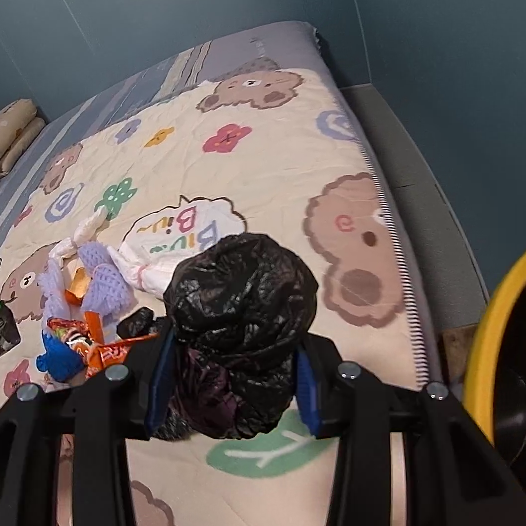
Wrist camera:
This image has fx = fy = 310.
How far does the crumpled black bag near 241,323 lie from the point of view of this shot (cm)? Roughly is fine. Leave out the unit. 9
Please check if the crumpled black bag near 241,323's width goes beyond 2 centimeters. Yes
